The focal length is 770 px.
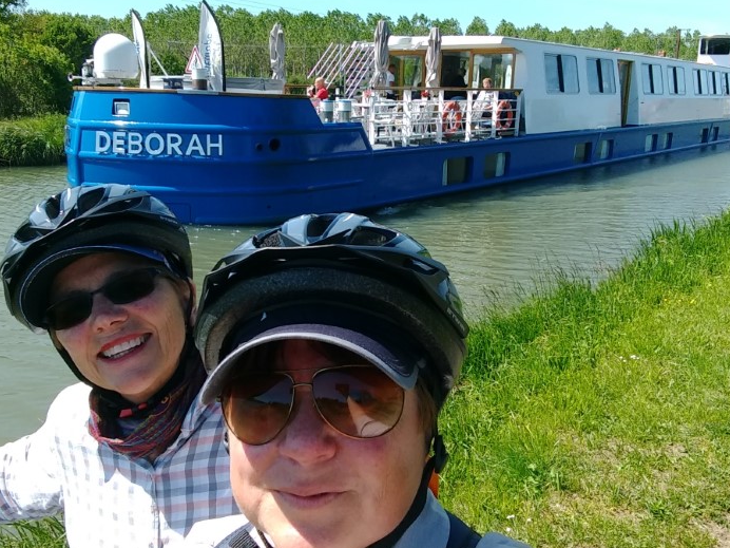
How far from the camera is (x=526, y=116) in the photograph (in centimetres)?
1618

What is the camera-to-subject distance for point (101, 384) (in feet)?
5.62

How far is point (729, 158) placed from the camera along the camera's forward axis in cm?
2431

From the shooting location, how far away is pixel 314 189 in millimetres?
11645

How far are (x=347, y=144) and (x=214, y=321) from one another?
11.2 m

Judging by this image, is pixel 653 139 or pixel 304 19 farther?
pixel 304 19

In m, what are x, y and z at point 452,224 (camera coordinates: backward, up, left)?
(-12.43, 0.80, -1.39)

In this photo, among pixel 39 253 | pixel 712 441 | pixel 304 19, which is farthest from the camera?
pixel 304 19

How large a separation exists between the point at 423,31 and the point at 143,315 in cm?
5636

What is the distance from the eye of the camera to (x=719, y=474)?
11.0ft

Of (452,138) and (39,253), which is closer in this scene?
(39,253)

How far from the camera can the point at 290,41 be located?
46.8 m

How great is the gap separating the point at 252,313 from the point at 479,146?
14.3 meters

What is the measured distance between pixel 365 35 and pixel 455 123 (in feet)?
127

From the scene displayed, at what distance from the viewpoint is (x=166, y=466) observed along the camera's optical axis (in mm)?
1633

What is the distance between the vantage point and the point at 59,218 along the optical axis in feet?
5.63

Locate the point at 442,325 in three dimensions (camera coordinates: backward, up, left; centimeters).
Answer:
(-104, -7, -10)

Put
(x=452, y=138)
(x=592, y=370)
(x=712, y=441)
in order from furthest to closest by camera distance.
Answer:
(x=452, y=138)
(x=592, y=370)
(x=712, y=441)

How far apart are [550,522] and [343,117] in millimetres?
9642

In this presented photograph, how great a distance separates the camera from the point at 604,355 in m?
4.94

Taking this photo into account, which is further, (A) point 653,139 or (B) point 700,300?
(A) point 653,139

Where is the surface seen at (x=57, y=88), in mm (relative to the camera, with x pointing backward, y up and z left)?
(-29564, 7215, 11950)

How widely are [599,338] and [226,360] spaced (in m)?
4.61
